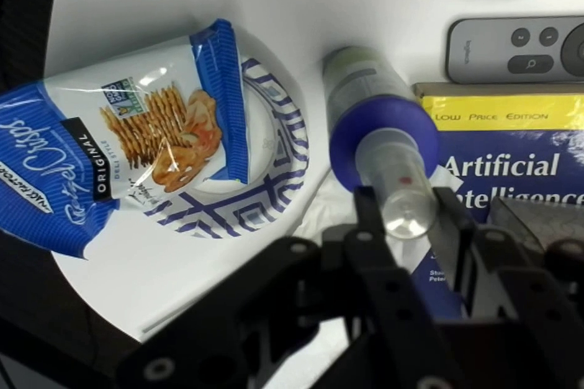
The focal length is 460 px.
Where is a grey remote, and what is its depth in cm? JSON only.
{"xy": [543, 48], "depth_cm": 31.9}
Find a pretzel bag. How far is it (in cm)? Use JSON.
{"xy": [113, 133], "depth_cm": 28.9}
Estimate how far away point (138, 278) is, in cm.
42.4
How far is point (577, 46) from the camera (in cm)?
31.7
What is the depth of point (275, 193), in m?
0.359
